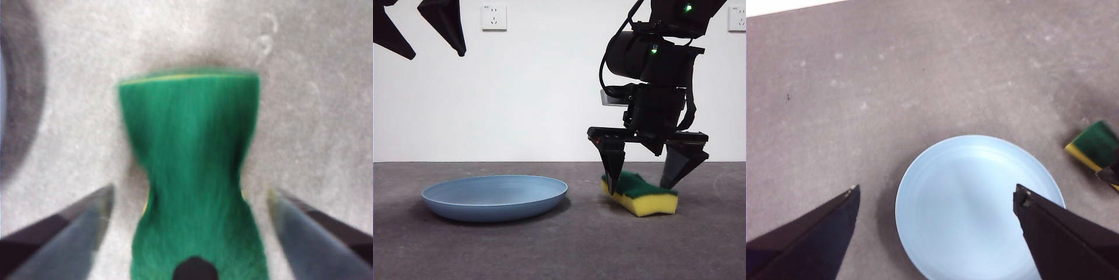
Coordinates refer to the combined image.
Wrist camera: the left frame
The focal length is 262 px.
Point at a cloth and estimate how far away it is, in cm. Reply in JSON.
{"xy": [192, 186], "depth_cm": 11.9}
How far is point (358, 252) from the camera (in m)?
0.07
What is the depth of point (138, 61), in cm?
15.3
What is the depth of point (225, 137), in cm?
12.0
